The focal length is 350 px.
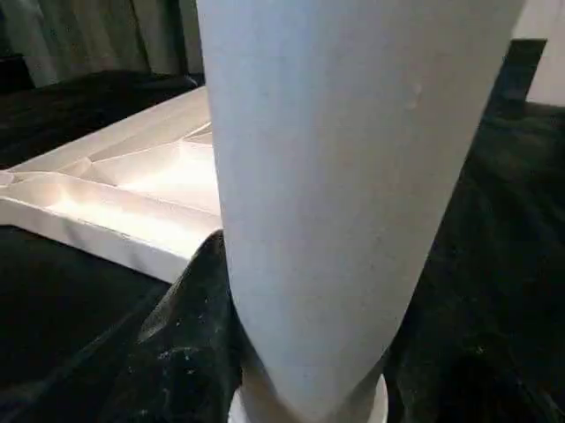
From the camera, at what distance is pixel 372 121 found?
0.145 feet

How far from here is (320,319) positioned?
63 mm

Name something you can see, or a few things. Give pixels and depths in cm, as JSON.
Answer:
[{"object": "leg", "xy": [354, 176], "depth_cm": 4.8}]

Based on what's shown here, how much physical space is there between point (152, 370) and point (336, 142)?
4.5 cm

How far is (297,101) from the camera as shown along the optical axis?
4.4cm

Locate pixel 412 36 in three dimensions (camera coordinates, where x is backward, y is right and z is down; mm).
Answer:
(-39, 15, -20)

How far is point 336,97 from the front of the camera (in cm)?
4.3

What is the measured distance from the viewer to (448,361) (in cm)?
6.3

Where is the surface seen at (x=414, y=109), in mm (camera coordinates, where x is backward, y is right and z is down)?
(-44, 17, -13)

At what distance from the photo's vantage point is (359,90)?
4.2 cm

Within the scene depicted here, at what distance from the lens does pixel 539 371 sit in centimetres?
19.1

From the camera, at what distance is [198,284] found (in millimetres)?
72

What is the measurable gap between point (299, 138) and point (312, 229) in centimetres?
1.4

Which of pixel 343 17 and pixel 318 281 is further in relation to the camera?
pixel 318 281
